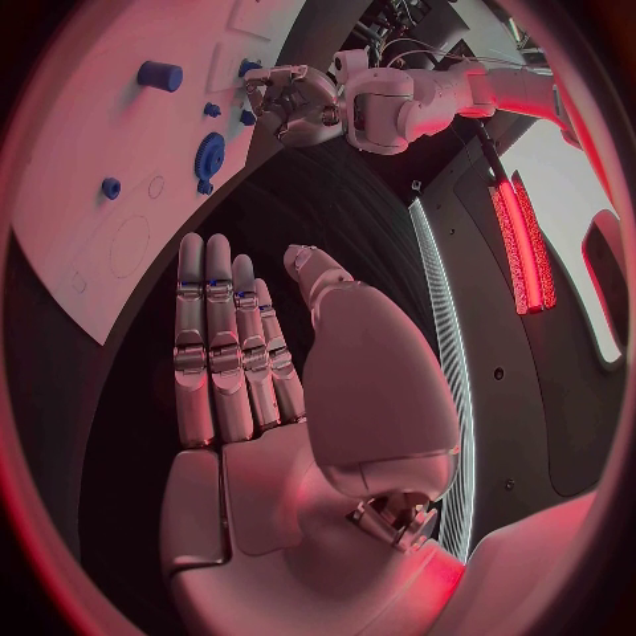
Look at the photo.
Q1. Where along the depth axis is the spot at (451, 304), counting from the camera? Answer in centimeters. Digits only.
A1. 143.9

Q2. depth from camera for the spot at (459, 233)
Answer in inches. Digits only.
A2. 60.3

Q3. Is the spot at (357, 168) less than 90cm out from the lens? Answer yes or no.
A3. no

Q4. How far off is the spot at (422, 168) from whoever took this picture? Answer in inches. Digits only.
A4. 83.9

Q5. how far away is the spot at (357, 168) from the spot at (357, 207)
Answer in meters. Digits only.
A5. 0.762

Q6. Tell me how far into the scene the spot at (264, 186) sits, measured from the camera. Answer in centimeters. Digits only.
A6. 80.1

